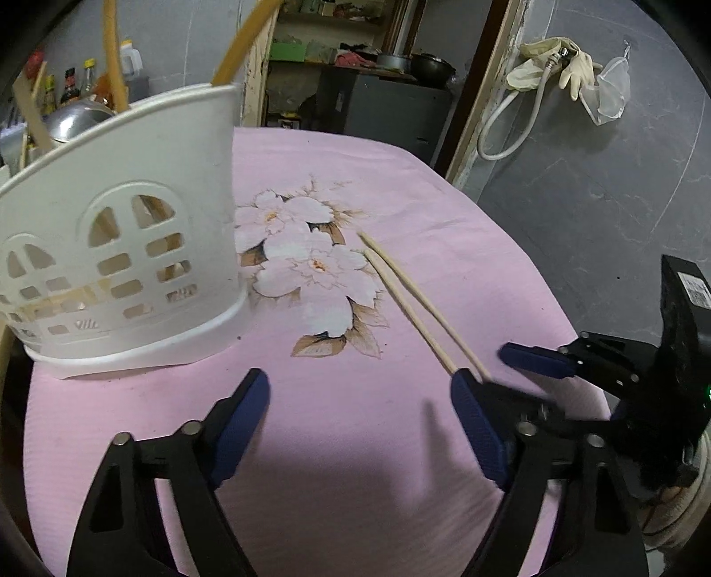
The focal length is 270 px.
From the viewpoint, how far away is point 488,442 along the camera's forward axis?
7.2 cm

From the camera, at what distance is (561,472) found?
52 millimetres

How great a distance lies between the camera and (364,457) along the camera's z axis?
0.382 ft

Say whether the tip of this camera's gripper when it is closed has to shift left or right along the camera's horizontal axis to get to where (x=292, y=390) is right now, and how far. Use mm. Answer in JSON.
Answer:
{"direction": "left", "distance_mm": 33}

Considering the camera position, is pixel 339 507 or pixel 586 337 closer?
pixel 339 507

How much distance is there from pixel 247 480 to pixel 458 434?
11.3cm

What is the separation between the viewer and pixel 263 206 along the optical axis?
233 millimetres

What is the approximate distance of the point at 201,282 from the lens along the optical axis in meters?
0.11

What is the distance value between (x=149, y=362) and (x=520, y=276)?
31.8 cm

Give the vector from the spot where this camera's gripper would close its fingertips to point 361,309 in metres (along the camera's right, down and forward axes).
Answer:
(0.003, -0.029, 0.051)

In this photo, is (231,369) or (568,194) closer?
(231,369)

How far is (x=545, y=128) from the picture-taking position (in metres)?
0.58

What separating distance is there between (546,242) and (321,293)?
804 millimetres

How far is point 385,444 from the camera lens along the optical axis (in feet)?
0.41

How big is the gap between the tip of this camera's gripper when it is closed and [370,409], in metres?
0.02

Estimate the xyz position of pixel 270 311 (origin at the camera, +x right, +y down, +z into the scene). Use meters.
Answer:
(-0.053, 0.007, 0.162)

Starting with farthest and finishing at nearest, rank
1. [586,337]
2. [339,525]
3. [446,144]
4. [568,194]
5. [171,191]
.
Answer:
[446,144], [568,194], [586,337], [339,525], [171,191]

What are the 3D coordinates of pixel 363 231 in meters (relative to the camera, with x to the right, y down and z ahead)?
(0.006, -0.063, 0.244)

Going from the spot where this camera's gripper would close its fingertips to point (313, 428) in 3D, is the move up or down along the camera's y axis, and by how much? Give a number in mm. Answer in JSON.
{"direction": "down", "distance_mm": 28}

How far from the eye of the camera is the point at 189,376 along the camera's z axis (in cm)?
12.3

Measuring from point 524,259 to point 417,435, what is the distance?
0.25 meters

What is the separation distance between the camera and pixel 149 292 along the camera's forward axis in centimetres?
9.0

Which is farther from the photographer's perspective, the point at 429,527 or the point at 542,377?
the point at 542,377

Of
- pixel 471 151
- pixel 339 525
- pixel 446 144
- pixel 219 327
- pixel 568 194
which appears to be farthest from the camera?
pixel 446 144

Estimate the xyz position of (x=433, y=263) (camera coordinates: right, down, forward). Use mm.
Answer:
(68, -32, 232)

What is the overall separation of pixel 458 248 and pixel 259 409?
22.9 cm
